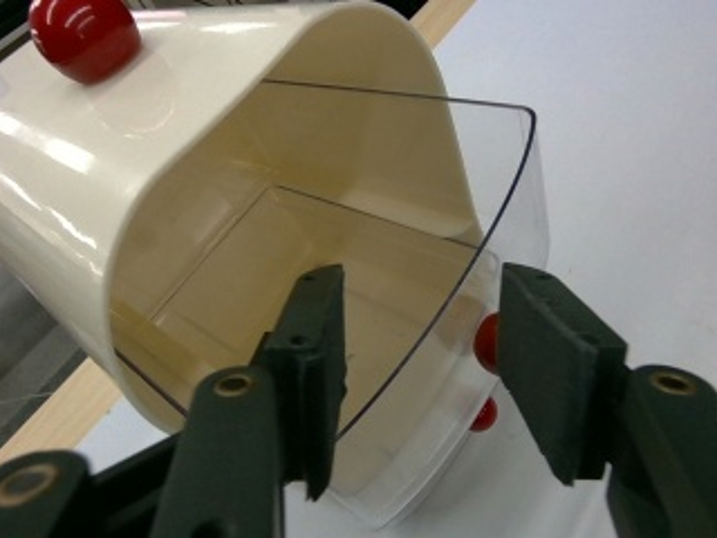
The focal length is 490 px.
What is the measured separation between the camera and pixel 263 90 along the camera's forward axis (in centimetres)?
22.0

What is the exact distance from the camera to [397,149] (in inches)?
7.58

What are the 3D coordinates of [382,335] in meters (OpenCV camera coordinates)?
(0.014, 0.039, 0.289)

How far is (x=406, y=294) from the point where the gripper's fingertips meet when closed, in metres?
0.18

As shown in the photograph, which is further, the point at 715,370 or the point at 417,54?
the point at 715,370

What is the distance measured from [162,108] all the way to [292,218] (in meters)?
0.21

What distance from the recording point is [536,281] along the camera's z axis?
0.09 metres

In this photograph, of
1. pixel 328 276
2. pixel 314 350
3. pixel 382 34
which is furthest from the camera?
pixel 382 34

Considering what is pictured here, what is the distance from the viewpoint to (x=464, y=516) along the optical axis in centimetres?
22.9

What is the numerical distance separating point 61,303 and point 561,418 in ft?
0.36

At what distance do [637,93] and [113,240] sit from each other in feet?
1.25

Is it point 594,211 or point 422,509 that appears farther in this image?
point 594,211

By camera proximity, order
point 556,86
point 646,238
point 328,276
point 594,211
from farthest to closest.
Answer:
point 556,86 → point 594,211 → point 646,238 → point 328,276

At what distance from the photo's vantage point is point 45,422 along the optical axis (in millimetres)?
412

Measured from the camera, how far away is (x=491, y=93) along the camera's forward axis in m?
0.41

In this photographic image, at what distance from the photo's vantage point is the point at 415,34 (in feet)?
0.45

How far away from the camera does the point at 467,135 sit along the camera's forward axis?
167 millimetres

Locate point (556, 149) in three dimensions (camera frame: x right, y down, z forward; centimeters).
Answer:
(14.5, -8.7, 34.7)

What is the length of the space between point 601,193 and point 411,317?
151mm

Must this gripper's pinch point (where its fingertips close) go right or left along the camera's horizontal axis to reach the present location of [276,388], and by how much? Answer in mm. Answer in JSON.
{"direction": "left", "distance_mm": 28}

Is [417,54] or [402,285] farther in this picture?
[402,285]

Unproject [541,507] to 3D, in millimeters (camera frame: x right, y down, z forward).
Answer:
(84, 110, 219)

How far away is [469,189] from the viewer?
0.19m

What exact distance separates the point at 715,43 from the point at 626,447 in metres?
0.41

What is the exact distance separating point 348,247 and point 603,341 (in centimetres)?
25.6

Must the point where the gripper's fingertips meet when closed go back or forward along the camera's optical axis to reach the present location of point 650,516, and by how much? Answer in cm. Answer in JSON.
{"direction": "back", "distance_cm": 5.1}

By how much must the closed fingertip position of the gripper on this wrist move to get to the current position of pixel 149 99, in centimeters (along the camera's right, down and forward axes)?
(-6.5, -4.8, 0.6)
